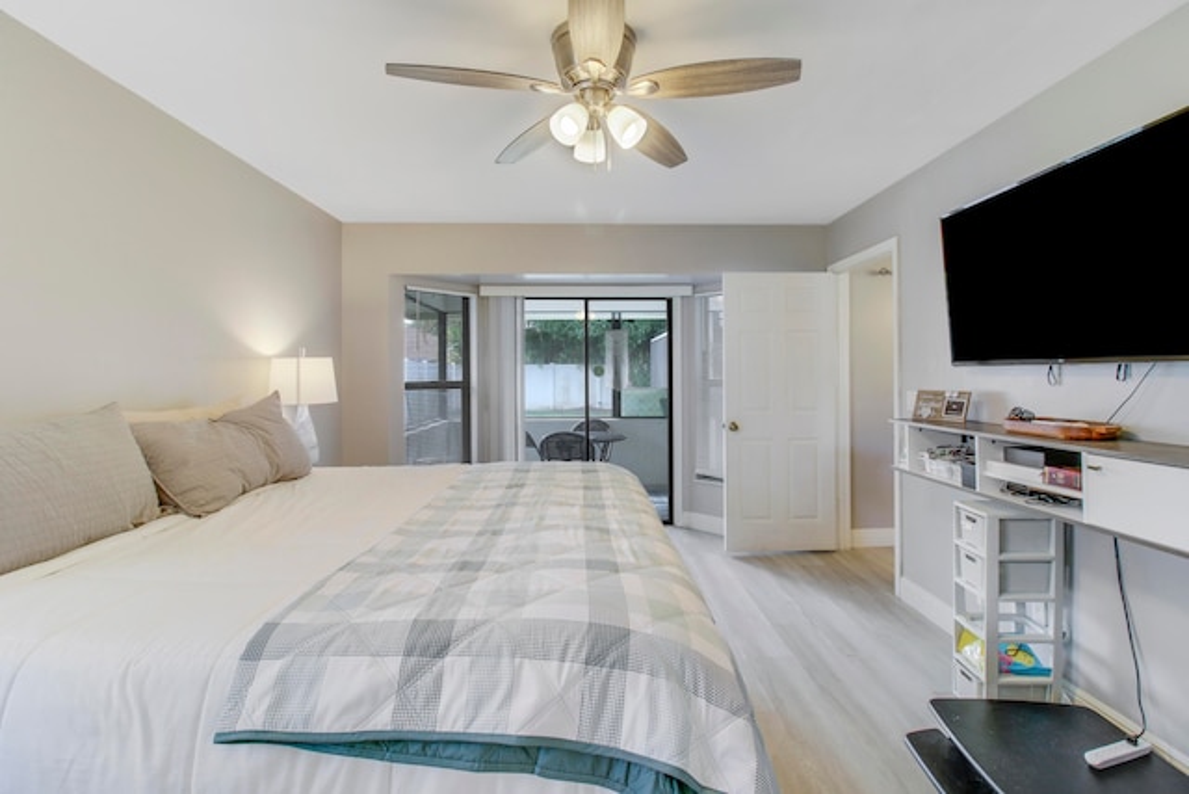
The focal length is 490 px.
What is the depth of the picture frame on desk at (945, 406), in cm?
235.4
